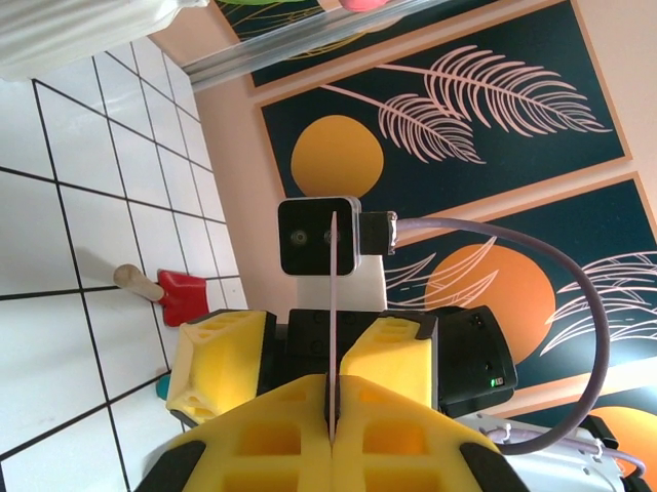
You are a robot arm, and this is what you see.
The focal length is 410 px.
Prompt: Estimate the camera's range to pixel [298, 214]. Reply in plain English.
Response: In this image, the depth of pixel [298, 214] is roughly 21.4 centimeters.

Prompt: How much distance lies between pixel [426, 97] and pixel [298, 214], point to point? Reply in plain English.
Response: The distance separating pixel [426, 97] and pixel [298, 214] is roughly 65.5 centimeters.

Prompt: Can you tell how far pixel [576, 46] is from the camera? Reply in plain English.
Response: The estimated depth of pixel [576, 46] from the camera is 73.5 centimeters.

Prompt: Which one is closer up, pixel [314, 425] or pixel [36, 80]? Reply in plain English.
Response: Between pixel [36, 80] and pixel [314, 425], the nearer to the camera turns out to be pixel [314, 425].

